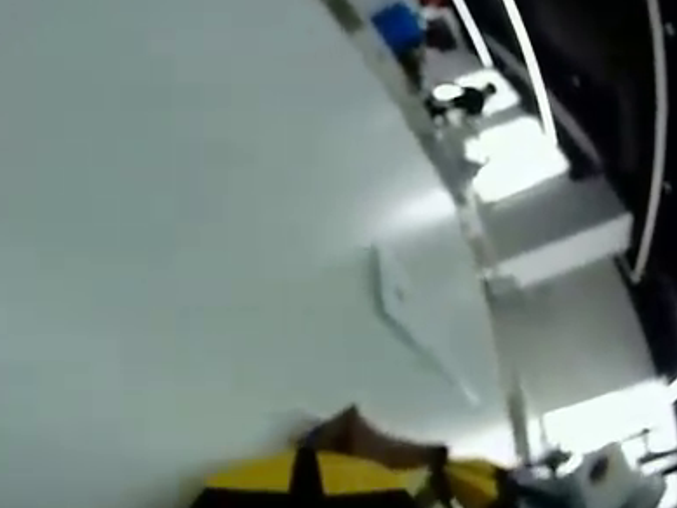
Along the viewing direction, how far away is the spot at pixel 124,11, in mm? Roughly is fine.
Answer: Looking through the camera, the spot at pixel 124,11 is about 118mm away.
Compare the spot at pixel 542,124 with the spot at pixel 542,432: which one is closer to the camera?
Answer: The spot at pixel 542,124 and the spot at pixel 542,432 differ in depth, and the closer of them is the spot at pixel 542,432.
Camera-to-spot at pixel 288,317 range, in mm? Roughly is fine.
Answer: The camera sees the spot at pixel 288,317 at a depth of 149mm.
How far apart are the spot at pixel 124,11 and the spot at pixel 538,261 in real space, point to point, in mm? Roughly is fine.
Answer: The Euclidean distance from the spot at pixel 124,11 to the spot at pixel 538,261 measures 4558mm.
Find how much deeper the spot at pixel 538,261 is than the spot at pixel 270,77 in this image. I need it in mm. Roughly is fine.
Answer: Behind the spot at pixel 270,77, at a greater camera distance, sits the spot at pixel 538,261, by 3721mm.
How far is the spot at pixel 35,378 to the spot at pixel 542,124, in mm? Roughly is fine.
Answer: Measured in 3D, the distance from the spot at pixel 35,378 to the spot at pixel 542,124 is 6063mm.
Estimate the camera's range to the spot at pixel 35,378. I need it in mm. Roughly is fine.
Answer: Along the camera's viewing axis, the spot at pixel 35,378 is 56mm out.
